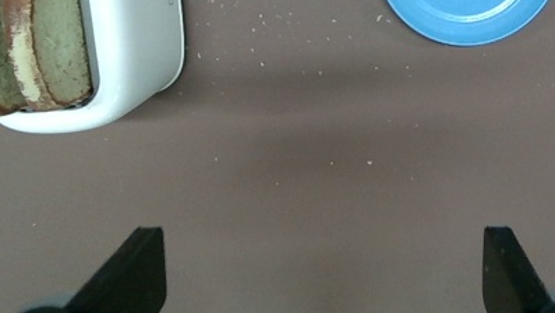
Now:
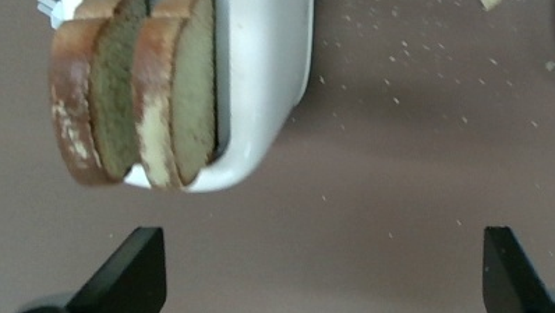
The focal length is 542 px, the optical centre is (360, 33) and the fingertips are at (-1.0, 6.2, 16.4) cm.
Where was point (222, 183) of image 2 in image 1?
[100, 119]
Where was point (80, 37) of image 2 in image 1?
out of view
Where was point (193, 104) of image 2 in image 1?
[61, 47]
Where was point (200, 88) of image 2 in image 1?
[67, 37]
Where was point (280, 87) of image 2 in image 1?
[143, 42]
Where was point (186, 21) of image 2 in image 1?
out of view
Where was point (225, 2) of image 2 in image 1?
out of view
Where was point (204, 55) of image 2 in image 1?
[68, 12]
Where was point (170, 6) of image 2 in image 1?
out of view
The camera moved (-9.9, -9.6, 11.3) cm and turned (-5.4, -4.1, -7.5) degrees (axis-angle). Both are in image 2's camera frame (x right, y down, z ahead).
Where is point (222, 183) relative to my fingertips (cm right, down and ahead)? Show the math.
Same point in image 1: (100, 119)
Lens distortion: small
Corrected for the turn = (100, 119) rotated by (5.4, 4.1, 7.5) degrees = (143, 35)
Parallax in y = 35 - 183 = -148 px
Pixels from centre = 35 - 33 = 2 px
Depth = (focal length · move down - pixels from centre · move ahead) / parallax = (542 · (-9.6) - 2 · 11.3) / (-148) = (-5203.2 - 22.6) / (-148) = -5225.8 / (-148) = 35.3 cm
Right of the camera = (x - centre x) · depth / focal length = (222 - 360) · 35.3 / 542 = -9.0 cm
Down from the camera = (y - centre y) · depth / focal length = (183 - 33) · 35.3 / 542 = 9.8 cm
From the fingertips = (right, down, depth) - fingertips = (-9.0, 9.8, 35.3) - (-1.0, 6.2, 16.4) = (-8.0, 3.6, 18.9) cm
If I closed now, would that point be between the fingertips? no
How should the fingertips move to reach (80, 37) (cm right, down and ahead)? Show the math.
Same point in image 1: out of view, so can't triangulate
Estimated depth ≈ 26.2 cm
Right of the camera ≈ -13.7 cm
Down from the camera ≈ 0.2 cm
From the fingertips = (right, down, depth) - fingertips = (-13.7, 0.2, 26.2) - (-1.0, 6.2, 16.4) = (-12.7, -6.0, 9.8) cm
If I closed now, would that point be between the fingertips? no
